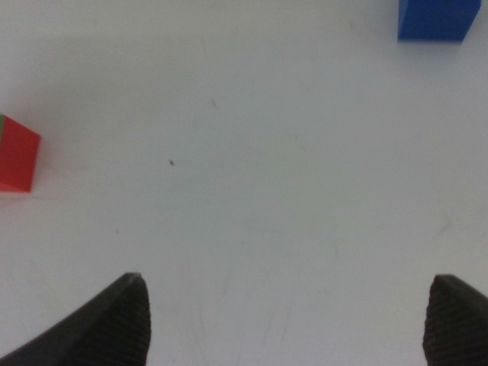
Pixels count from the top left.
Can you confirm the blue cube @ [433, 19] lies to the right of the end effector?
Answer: yes
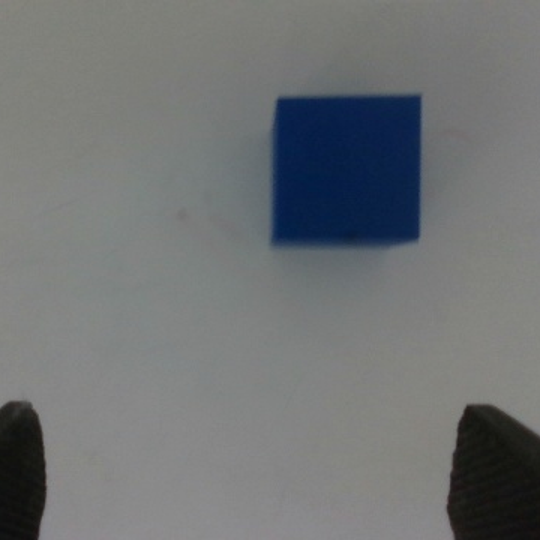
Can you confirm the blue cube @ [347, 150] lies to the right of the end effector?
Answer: yes
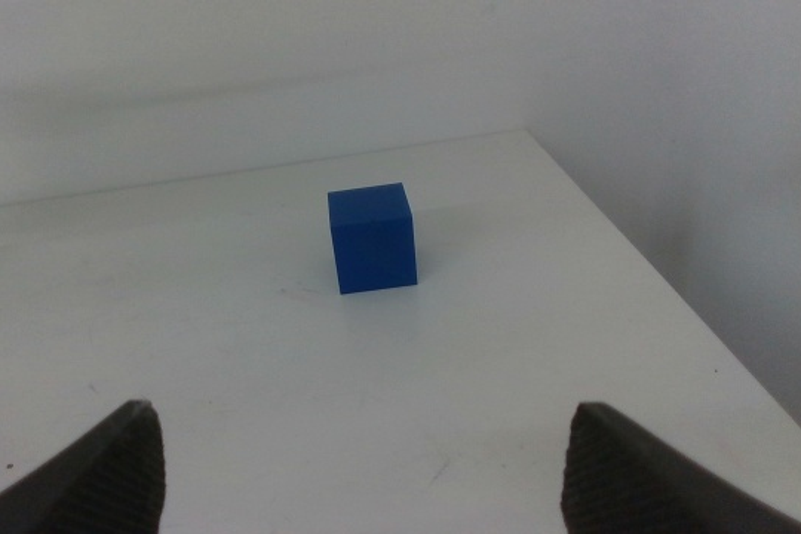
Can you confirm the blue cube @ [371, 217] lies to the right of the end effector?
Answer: yes
